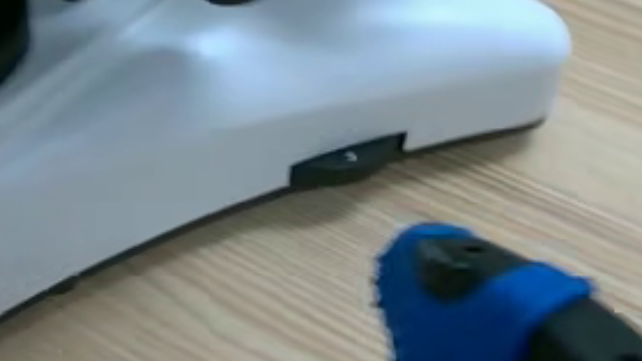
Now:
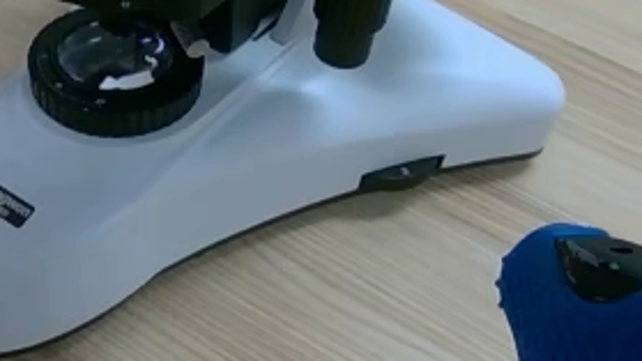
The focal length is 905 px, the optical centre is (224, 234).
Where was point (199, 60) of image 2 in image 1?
[15, 5]
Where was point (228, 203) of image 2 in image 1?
[87, 215]
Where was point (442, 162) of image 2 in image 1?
[405, 142]
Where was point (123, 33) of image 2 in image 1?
out of view
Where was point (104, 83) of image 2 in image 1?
out of view
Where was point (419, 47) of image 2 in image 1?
out of view
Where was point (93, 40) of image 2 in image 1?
out of view
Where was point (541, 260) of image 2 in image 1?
on the gripper
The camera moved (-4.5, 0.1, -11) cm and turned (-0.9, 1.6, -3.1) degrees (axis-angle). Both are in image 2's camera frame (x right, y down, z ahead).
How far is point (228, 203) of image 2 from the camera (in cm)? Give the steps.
Match in image 1: (87, 215)
Lens distortion: small
With the camera's turn undone = (87, 215) rotated by (0.9, -1.6, 3.1) degrees = (63, 193)
Disparity in x = 63 - 228 = -165 px
Pixels from centre = 63 - 224 = -161 px
Depth = (focal length × move right - pixels from centre × move ahead) / disparity = (905 × (-4.5) - (-161) × (-11)) / (-165) = (-4072.5 - 1771) / (-165) = -5843.5 / (-165) = 35.4 cm
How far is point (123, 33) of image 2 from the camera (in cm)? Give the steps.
Match in image 1: out of view, so can't triangulate
Depth by eye ≈ 34.0 cm
